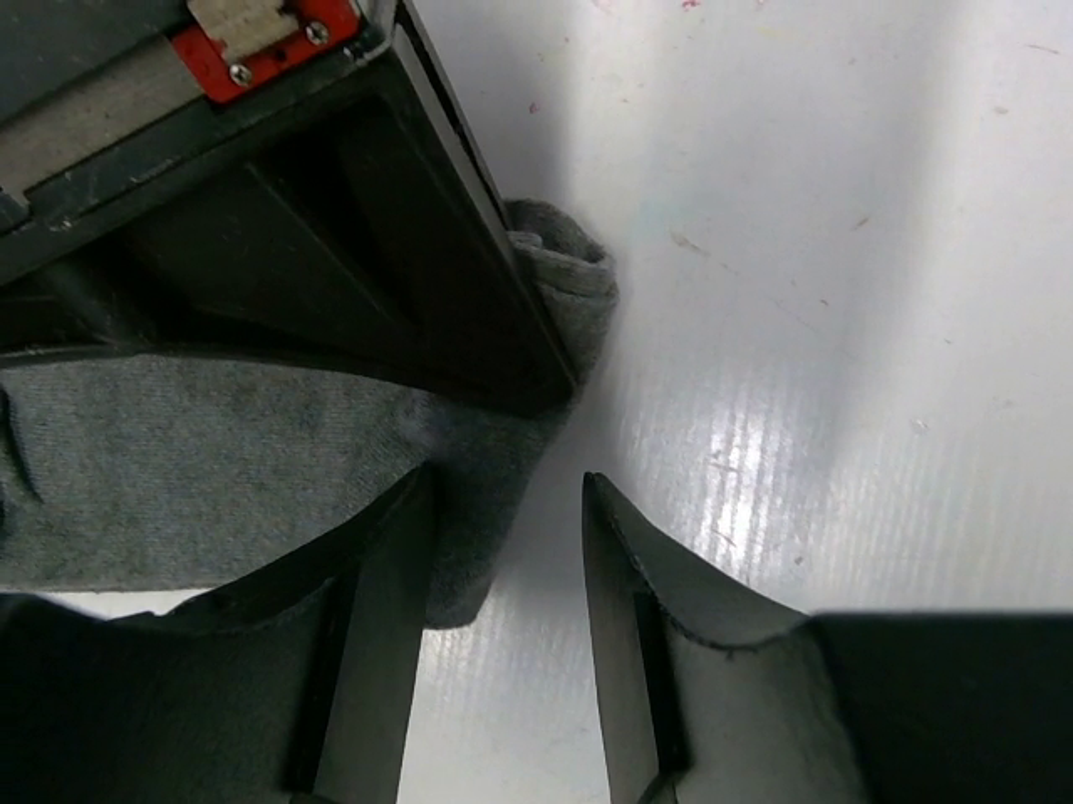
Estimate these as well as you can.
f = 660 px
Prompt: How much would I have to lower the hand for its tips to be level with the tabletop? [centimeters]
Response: 1.7cm.

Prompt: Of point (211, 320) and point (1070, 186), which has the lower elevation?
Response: Point (1070, 186).

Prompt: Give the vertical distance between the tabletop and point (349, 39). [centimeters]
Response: 8.9cm.

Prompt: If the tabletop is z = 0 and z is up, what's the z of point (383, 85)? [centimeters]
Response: 8.2cm.

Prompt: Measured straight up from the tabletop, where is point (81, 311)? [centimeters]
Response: 7.0cm.

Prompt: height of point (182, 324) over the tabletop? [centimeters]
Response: 5.9cm.

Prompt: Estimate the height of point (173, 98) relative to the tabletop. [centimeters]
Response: 9.0cm.

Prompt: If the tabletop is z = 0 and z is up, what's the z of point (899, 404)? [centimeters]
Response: 0.0cm.

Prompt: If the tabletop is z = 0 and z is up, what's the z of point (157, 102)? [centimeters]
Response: 9.0cm.

